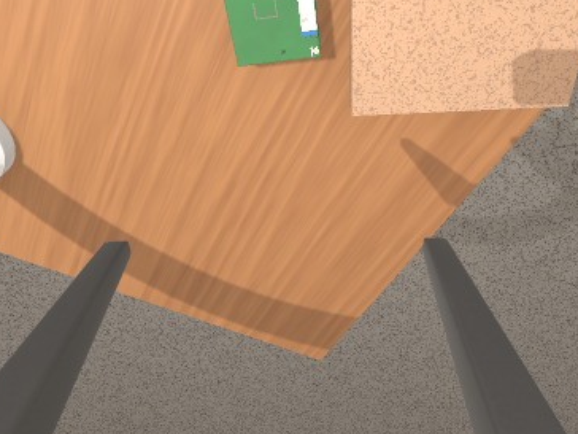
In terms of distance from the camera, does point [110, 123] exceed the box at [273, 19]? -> Yes
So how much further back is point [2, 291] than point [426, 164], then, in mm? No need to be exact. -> ~1360mm
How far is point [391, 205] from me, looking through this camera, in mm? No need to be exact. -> ~453mm
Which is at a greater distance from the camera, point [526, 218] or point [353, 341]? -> Point [353, 341]
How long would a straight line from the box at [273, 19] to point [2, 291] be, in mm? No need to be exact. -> ~1855mm
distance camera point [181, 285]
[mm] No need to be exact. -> ~538mm
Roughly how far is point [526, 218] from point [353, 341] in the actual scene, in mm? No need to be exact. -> ~838mm
